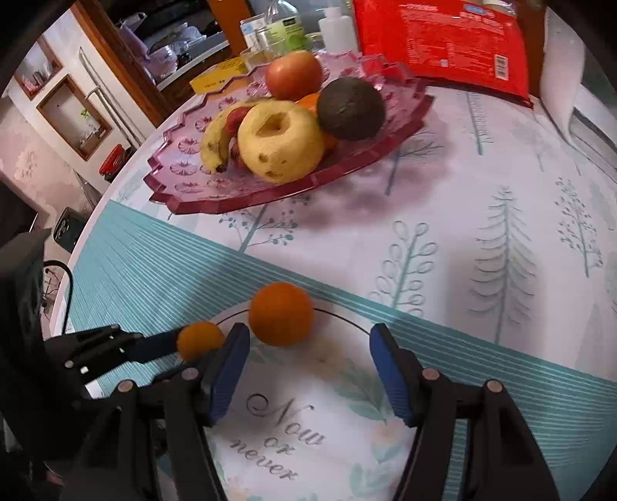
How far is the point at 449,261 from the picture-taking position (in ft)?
0.484

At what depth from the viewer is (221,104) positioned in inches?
9.45

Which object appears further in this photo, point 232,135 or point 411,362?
point 232,135

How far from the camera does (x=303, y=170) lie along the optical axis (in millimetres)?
164

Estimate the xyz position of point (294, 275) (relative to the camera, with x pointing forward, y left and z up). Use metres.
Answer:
(0.172, 0.011, -0.007)

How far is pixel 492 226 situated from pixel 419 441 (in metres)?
0.175

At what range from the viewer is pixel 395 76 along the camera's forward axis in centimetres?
16.5

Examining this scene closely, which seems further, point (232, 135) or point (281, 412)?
point (232, 135)

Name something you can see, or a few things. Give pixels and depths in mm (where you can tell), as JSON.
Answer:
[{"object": "speckled banana", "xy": [214, 143], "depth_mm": 197}, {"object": "tablecloth", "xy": [482, 216], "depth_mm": 152}, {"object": "dull dark avocado", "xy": [349, 108], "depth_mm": 142}, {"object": "scalloped pink glass dish", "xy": [240, 189]}, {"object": "blemished yellow apple", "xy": [280, 141], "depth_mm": 148}, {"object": "glossy red packet", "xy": [440, 43]}]

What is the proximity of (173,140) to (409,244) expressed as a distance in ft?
0.868

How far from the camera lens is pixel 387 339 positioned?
99 millimetres

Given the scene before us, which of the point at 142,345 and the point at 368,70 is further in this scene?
the point at 368,70

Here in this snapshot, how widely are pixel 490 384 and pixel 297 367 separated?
116 millimetres

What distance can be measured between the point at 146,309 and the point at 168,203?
0.125m

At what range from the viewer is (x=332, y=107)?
14.6 cm

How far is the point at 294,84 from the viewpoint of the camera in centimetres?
19.6

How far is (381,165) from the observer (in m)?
0.195

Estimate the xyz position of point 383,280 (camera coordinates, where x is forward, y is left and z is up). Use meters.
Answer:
(0.155, -0.051, -0.011)
